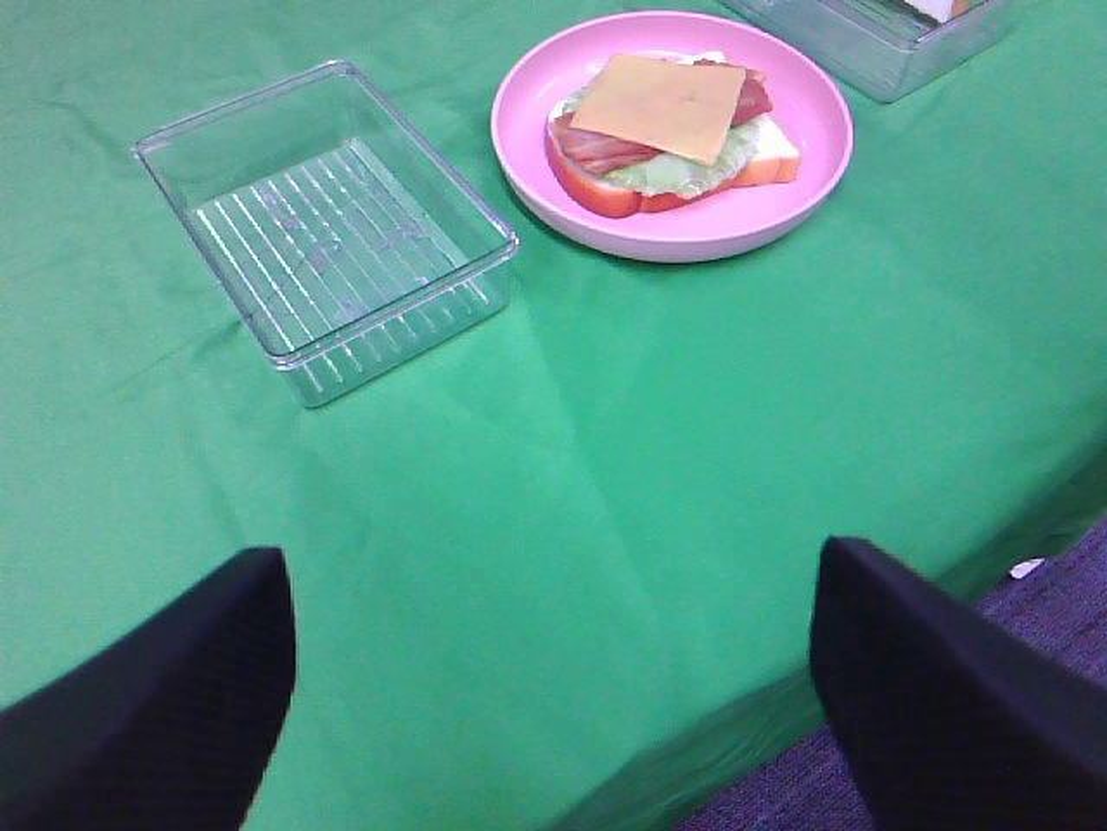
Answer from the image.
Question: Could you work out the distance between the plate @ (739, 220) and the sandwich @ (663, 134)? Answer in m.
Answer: Approx. 0.066 metres.

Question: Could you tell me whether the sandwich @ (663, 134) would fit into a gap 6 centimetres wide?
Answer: No.

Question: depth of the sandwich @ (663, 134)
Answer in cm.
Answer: Approx. 49.3 centimetres.

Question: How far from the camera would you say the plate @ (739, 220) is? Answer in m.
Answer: Approx. 0.490 metres.

